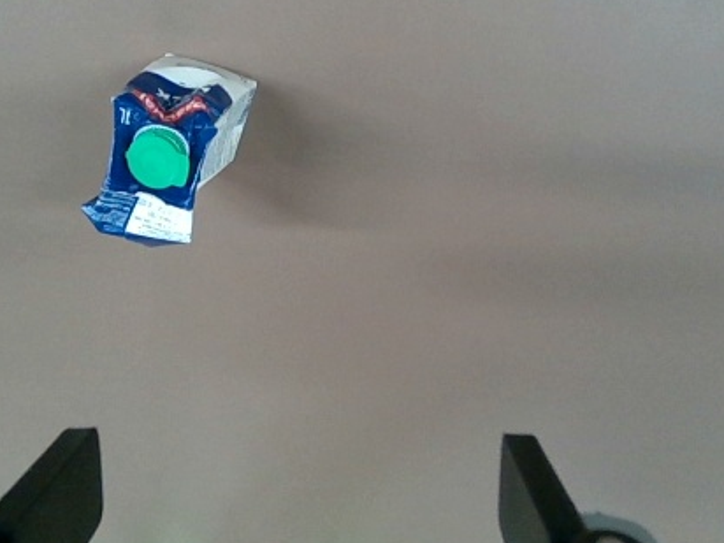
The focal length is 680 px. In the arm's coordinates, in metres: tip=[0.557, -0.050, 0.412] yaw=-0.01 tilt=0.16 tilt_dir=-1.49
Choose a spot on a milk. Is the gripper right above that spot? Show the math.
Milk: at (169, 148)
Where the gripper would land: (326, 139)
Error right in the image: about -0.082 m
Error up in the image: about 0.031 m
Image right, in the arm's axes = (cos(yaw), sin(yaw)) = (cos(-0.01), sin(-0.01)) = (1.000, -0.010)
Image up, in the arm's axes = (-sin(yaw), cos(yaw)) = (0.010, 1.000)
Move = error right * image right + error up * image up = -0.082 * (1.000, -0.010) + 0.031 * (0.010, 1.000) = (-0.082, 0.032) m
Target = tip + move = (0.557, -0.050) + (-0.082, 0.032) = (0.475, -0.018) m
Distance to move = sqrt((-0.082)^2 + 0.032^2) = 0.088 m
Lined up (within 0.02 m)? 0.088 >= 0.02, so no
